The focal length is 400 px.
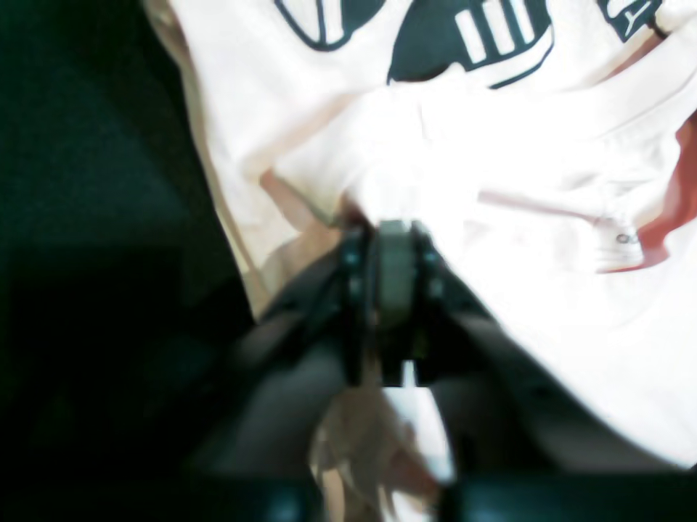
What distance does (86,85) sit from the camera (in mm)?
119

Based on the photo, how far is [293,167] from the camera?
116 millimetres

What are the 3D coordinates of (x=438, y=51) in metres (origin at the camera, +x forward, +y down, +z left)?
(0.149, -0.080, -0.035)

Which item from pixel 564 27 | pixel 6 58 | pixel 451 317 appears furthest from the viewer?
pixel 564 27

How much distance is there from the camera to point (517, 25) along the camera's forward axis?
6.02 inches

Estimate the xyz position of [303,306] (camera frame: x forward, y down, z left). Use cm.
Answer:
(8.3, 0.9, 0.9)

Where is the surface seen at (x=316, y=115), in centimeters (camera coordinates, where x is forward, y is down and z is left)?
(11.9, -4.3, 0.9)

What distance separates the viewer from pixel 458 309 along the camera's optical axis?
0.08 meters

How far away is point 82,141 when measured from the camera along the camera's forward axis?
0.395 feet

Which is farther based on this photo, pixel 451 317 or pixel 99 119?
pixel 99 119

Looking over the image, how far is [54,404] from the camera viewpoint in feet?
0.42

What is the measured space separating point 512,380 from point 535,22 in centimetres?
15.7

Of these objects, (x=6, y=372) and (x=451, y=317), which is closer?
(x=451, y=317)

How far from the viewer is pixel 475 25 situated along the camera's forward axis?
151 mm

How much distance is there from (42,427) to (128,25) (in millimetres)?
123

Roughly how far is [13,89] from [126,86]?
0.03m

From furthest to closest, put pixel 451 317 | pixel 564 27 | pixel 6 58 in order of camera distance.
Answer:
pixel 564 27, pixel 6 58, pixel 451 317

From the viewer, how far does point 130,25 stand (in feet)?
0.39

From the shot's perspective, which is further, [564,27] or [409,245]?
[564,27]

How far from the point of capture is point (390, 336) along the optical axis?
103mm

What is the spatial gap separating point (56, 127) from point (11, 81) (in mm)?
15

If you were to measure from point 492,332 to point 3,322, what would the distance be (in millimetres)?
136

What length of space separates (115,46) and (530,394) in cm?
13.9
